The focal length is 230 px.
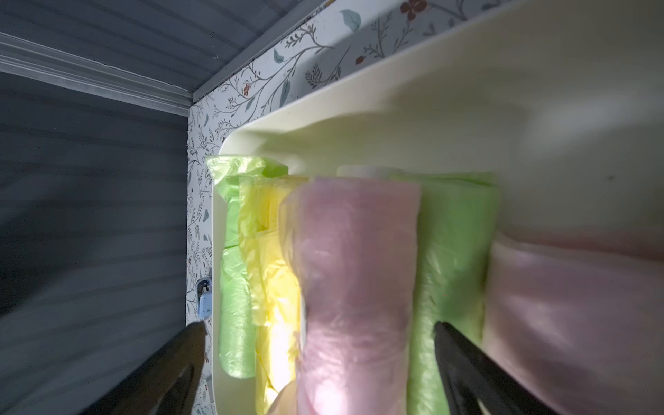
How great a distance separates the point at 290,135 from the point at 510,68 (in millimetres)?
131

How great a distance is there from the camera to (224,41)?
13.99 inches

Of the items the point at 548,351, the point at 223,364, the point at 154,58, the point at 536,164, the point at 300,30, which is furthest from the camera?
the point at 154,58

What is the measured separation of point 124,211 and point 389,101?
59.2 cm

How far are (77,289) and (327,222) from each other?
0.62m

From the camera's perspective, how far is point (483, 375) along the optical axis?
0.220 ft

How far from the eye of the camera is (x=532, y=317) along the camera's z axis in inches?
3.23

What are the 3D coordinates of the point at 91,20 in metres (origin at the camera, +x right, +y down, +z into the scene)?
(-0.317, -0.235, 0.320)

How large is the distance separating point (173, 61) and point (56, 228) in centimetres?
35.7

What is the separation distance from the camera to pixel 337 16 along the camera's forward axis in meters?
0.21

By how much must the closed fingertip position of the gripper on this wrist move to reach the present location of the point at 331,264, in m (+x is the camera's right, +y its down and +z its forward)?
(0.003, -0.030, -0.012)

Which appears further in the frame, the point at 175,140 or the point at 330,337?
the point at 175,140

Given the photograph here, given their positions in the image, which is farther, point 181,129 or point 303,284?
point 181,129

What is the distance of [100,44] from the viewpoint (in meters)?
0.37

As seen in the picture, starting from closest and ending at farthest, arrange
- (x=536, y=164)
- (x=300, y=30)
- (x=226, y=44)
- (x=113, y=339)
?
(x=536, y=164) < (x=300, y=30) < (x=226, y=44) < (x=113, y=339)

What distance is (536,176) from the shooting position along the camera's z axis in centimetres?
11.3

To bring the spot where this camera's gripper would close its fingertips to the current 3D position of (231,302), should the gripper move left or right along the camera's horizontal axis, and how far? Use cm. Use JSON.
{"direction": "left", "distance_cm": 6.6}

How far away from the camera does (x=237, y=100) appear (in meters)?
0.35

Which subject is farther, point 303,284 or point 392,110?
point 392,110

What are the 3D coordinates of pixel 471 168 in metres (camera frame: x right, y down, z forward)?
(0.085, -0.019, 0.132)

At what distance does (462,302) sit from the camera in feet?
0.32

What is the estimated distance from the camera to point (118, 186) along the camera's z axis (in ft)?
1.59

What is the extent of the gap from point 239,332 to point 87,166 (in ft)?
1.68

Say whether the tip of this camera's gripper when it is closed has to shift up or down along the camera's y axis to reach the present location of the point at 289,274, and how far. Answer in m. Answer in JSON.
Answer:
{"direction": "up", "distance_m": 0.018}

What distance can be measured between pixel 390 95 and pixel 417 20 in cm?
8.9

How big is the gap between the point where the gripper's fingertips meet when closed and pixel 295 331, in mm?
25

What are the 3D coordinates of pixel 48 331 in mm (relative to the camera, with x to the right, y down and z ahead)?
(-502, 220, 428)
